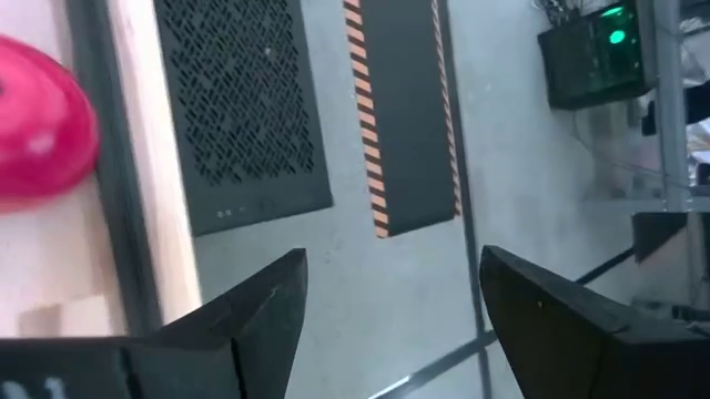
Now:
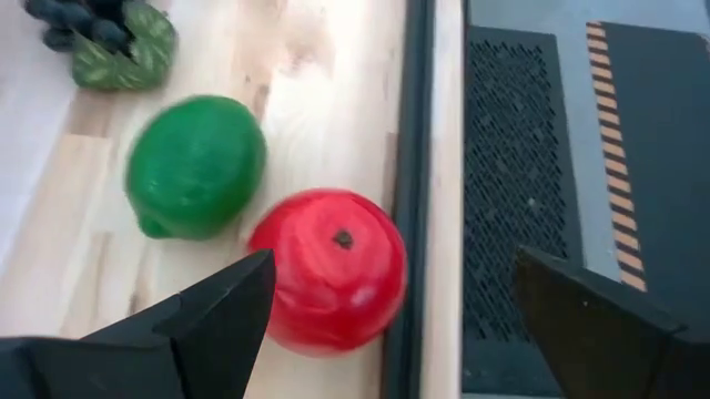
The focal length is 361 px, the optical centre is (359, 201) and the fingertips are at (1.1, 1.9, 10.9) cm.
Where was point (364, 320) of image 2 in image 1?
[53, 166]
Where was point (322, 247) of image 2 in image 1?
out of view
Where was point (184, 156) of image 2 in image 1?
out of view
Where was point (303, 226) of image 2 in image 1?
out of view
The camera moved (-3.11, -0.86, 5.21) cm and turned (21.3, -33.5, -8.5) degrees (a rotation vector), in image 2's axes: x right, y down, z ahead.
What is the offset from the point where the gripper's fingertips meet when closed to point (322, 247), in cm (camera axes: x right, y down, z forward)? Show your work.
Match in image 1: out of view, so can't triangulate
Depth by eye ≈ 15.2 cm
Right of the camera = (x − centre x) × depth ÷ focal length = (322 − 359) × 15.2 ÷ 361 = -1.6 cm
Down from the camera = (y − centre y) × depth ÷ focal length = (247 − 201) × 15.2 ÷ 361 = 1.9 cm
Offset = (right, down, depth) − fingertips = (-1.6, 1.9, 15.2) − (1.1, 1.9, 10.9) = (-2.7, 0.0, 4.3) cm
Between the fingers? no
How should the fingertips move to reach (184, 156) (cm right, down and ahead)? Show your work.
Match in image 1: out of view, so can't triangulate
Depth by eye ≈ 18.0 cm
Right of the camera = (x − centre x) × depth ÷ focal length = (184 − 359) × 18.0 ÷ 361 = -8.7 cm
Down from the camera = (y − centre y) × depth ÷ focal length = (156 − 201) × 18.0 ÷ 361 = -2.2 cm
Offset = (right, down, depth) − fingertips = (-8.7, -2.2, 18.0) − (1.1, 1.9, 10.9) = (-9.8, -4.1, 7.1) cm
Between the fingers? no
